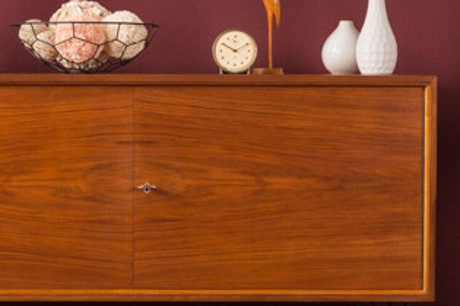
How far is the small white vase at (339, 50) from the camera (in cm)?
365.2
